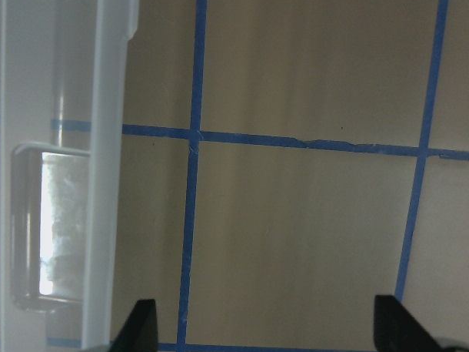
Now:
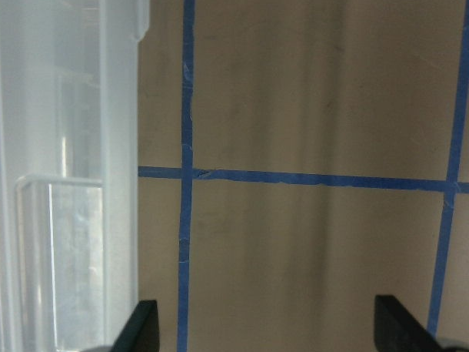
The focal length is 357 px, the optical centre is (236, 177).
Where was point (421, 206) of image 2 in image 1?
[171, 152]
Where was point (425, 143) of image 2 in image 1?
[170, 95]
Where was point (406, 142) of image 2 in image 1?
[153, 94]
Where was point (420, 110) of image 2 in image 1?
[164, 64]
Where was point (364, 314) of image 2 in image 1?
[128, 251]
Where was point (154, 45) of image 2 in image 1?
out of view
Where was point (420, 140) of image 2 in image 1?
[166, 92]
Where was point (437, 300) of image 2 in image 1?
[192, 238]
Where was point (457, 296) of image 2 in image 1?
[209, 235]
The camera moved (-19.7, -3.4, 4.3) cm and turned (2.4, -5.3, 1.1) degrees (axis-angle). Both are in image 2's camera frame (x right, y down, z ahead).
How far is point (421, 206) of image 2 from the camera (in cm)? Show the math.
In image 1: (171, 152)
Lens distortion: small
With the camera's turn undone = (171, 152) rotated by (-2.4, 5.3, -1.1) degrees = (204, 168)
Parallax in x = 204 - 421 = -217 px
Pixels from centre = 204 - 236 = -32 px
Depth = (focal length × move right - pixels from centre × move ahead) / parallax = (357 × (-19.7) - (-32) × 4.3) / (-217) = (-7032.9 - (-137.6)) / (-217) = -6895.3 / (-217) = 31.8 cm
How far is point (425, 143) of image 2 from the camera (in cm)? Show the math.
In image 1: (170, 95)
Lens distortion: small
With the camera's turn undone = (170, 95) rotated by (-2.4, 5.3, -1.1) degrees = (203, 112)
Parallax in x = 203 - 425 = -222 px
Pixels from centre = 203 - 236 = -33 px
Depth = (focal length × move right - pixels from centre × move ahead) / parallax = (357 × (-19.7) - (-33) × 4.3) / (-222) = (-7032.9 - (-141.9)) / (-222) = -6891 / (-222) = 31.0 cm
